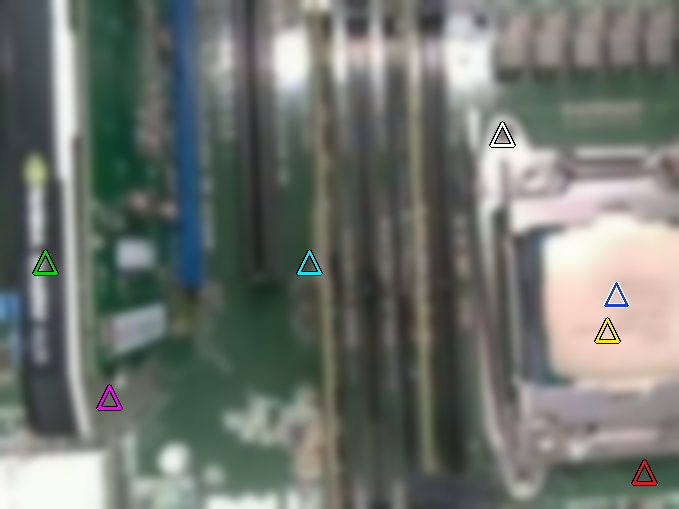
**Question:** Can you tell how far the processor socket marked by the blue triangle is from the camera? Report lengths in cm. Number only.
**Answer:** 19.2

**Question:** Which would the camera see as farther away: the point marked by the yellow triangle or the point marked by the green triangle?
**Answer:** point marked by the yellow triangle

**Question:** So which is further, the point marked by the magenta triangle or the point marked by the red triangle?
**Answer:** point marked by the red triangle

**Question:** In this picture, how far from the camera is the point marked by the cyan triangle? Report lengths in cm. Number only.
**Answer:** 20.2

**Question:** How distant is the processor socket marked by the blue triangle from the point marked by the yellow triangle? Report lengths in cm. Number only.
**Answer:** 1.0

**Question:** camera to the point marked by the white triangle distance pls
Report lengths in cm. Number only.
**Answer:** 20.1

